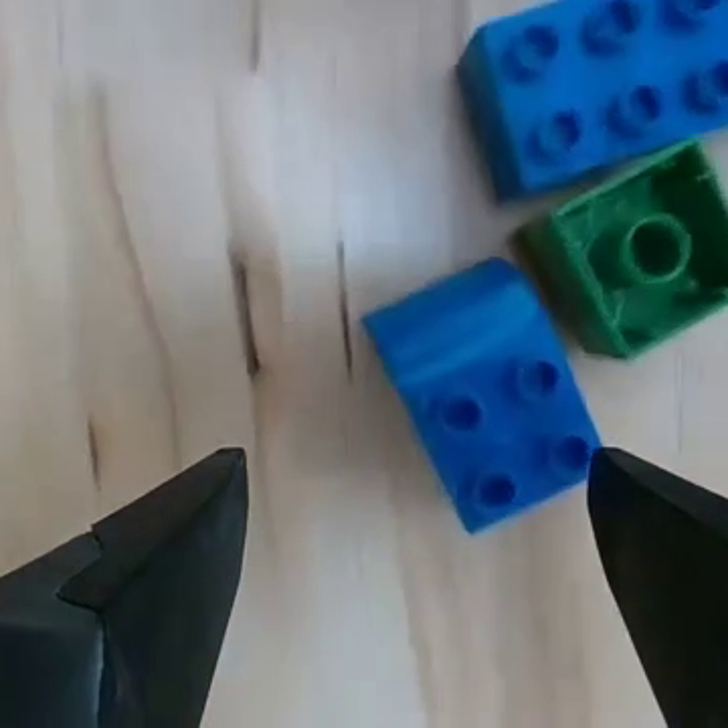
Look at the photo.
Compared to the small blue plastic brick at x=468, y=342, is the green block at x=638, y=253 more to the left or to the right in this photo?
Right
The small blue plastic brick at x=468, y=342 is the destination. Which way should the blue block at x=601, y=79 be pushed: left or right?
Left
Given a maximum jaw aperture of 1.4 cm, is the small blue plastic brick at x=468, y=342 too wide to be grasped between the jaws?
Yep
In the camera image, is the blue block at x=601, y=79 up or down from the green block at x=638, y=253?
Up
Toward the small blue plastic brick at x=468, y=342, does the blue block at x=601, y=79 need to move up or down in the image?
Down
